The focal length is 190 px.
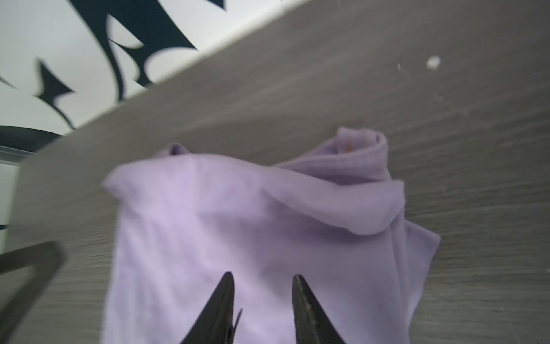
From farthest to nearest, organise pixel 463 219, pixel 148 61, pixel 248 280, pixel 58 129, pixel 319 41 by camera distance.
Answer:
pixel 58 129, pixel 148 61, pixel 319 41, pixel 248 280, pixel 463 219

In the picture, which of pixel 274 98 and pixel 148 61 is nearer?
pixel 274 98

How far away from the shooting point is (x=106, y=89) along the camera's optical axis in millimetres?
301

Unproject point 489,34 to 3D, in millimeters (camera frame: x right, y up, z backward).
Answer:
(144, 83, -123)

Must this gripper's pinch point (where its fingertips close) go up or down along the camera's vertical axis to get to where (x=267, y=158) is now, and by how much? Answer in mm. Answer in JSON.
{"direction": "up", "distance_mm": 62}

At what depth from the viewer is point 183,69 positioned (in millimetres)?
244

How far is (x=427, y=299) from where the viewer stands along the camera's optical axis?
11.0cm

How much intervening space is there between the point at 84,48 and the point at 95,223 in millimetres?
209

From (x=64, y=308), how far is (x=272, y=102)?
0.358 meters

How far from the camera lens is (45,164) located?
356mm

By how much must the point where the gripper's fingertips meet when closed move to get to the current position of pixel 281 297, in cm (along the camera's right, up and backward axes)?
(1.3, -3.4, -4.5)

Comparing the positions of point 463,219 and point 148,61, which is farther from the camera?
point 148,61

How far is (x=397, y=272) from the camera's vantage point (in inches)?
4.48

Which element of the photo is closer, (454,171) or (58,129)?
(454,171)

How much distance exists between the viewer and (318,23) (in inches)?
6.97

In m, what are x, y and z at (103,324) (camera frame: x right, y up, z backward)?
(-0.173, -0.153, -0.207)

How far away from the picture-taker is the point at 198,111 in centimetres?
21.8

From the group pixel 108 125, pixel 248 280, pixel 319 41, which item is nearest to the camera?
pixel 248 280

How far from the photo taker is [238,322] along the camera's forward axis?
5.73 inches

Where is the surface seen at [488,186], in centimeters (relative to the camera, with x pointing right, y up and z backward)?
(12.7, -0.7, -10.9)

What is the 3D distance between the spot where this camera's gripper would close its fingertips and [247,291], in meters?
0.064

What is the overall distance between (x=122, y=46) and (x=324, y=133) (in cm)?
27.2

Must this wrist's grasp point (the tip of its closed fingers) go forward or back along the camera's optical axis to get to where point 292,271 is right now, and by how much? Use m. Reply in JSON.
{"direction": "forward", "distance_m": 0.044}

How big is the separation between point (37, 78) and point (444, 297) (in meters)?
0.489

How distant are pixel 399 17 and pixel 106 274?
1.220 ft

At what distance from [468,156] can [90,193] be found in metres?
0.406

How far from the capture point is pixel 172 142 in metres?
0.225
